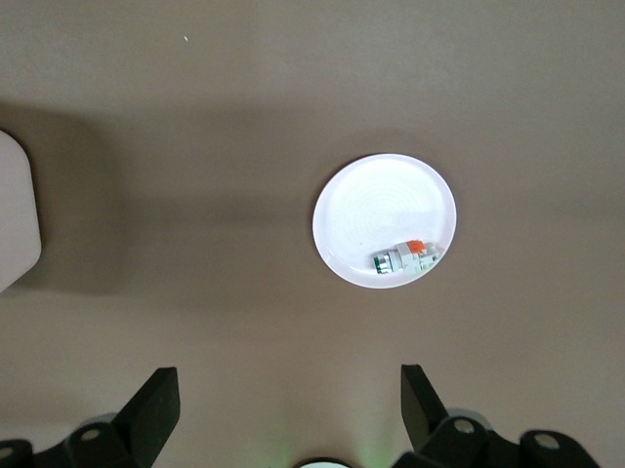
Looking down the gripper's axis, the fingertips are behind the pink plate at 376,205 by 340 mm.
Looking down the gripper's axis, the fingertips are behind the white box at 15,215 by 288 mm.
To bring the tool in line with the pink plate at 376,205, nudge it right.
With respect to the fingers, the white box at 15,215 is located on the left.
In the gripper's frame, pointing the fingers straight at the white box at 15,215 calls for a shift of 340 mm left and 50 mm up.
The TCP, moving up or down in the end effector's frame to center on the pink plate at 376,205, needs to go 60 mm up.
